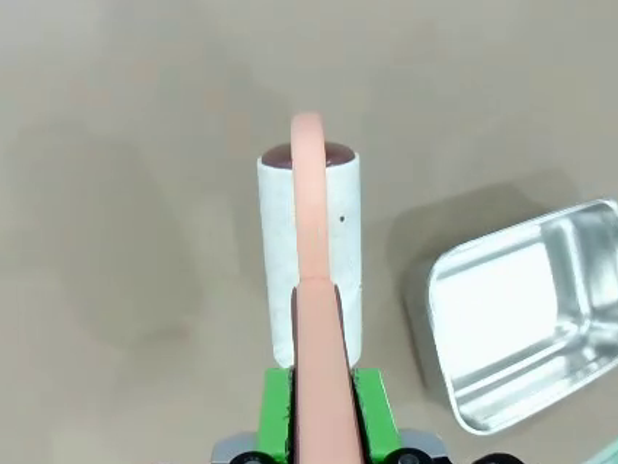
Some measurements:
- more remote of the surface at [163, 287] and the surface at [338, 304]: the surface at [163, 287]
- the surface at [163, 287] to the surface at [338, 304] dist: 7 inches
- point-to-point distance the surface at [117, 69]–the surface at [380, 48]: 7 inches
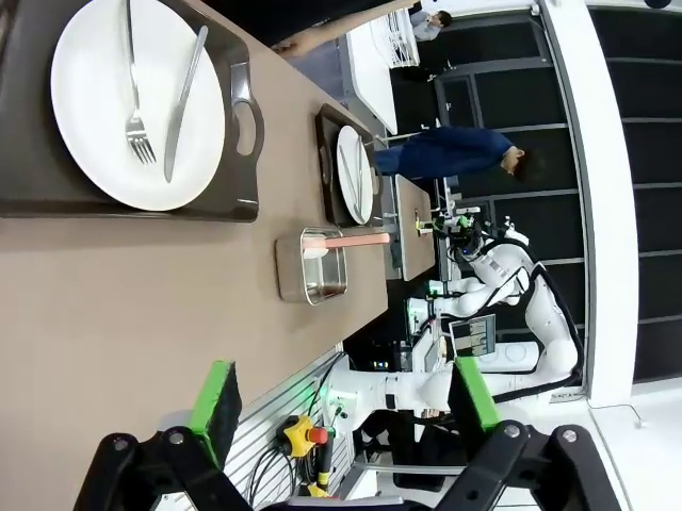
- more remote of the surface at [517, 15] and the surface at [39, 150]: the surface at [517, 15]
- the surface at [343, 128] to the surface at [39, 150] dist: 30 inches
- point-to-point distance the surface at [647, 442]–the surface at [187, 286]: 164 inches
